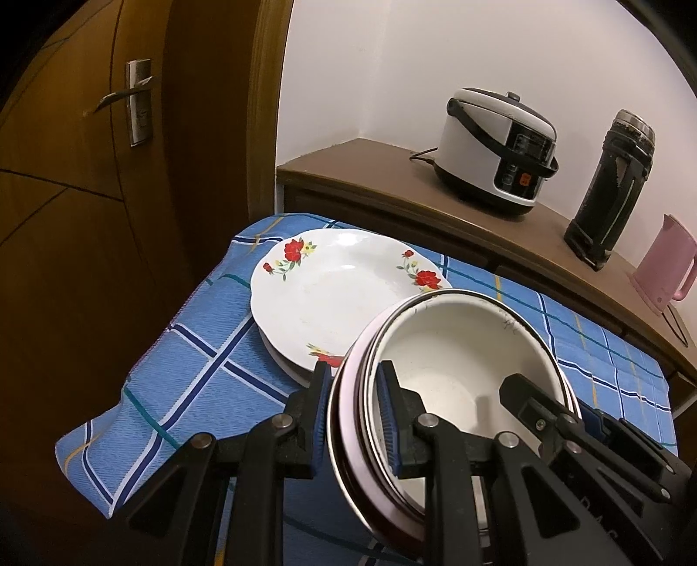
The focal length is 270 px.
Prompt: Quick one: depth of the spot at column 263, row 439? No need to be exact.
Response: about 67 mm

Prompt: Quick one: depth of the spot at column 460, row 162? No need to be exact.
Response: about 367 mm

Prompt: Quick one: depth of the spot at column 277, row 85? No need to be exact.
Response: about 273 mm

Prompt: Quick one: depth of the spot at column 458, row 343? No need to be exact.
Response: about 135 mm

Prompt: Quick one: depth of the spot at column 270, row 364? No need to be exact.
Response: about 201 mm

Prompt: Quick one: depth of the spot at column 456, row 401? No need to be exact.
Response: about 136 mm

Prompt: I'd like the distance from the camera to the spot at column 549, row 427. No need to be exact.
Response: about 81 mm

